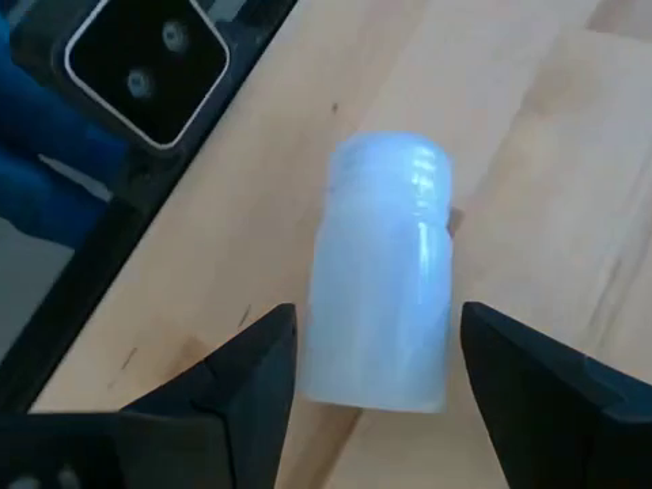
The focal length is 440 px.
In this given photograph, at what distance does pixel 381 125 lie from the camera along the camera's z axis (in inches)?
5.49

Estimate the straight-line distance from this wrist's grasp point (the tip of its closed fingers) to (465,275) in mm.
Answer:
26

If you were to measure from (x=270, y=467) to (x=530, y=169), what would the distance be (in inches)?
3.95

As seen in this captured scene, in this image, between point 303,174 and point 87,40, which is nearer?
point 87,40

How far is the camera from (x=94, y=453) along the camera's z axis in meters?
0.036

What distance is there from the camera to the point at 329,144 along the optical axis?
0.467ft

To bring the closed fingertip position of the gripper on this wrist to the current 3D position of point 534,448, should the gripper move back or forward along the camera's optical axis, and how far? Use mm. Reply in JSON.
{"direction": "back", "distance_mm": 35}

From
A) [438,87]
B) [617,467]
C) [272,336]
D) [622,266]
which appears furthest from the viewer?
[438,87]

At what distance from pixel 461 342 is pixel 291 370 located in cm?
4.2

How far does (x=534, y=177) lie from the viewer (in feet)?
0.394

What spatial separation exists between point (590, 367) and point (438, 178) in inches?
2.10

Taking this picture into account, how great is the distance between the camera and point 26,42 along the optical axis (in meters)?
0.113

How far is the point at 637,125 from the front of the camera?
0.383 ft

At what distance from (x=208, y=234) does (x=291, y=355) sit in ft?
0.215

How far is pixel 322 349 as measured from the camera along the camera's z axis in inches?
3.86

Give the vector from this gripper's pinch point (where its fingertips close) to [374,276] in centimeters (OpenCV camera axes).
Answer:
(-0.4, -1.1, -1.3)

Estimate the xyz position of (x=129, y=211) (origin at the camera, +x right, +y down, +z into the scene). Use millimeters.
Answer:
(-68, -12, 156)

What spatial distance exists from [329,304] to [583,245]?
0.068 metres

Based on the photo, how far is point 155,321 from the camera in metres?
0.140

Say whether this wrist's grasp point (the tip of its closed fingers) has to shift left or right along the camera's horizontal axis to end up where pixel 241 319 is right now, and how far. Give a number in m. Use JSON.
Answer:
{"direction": "left", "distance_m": 0.040}

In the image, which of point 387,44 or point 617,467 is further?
point 387,44

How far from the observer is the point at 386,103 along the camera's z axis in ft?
0.464

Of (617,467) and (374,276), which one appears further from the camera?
(374,276)

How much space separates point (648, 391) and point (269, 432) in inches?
2.39

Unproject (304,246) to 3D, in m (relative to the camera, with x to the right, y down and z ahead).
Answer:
(-0.006, 0.001, 0.133)

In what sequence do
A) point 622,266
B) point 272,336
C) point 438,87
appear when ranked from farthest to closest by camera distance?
point 438,87
point 622,266
point 272,336

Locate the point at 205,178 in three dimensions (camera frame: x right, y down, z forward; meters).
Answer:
(-0.041, -0.023, 0.152)
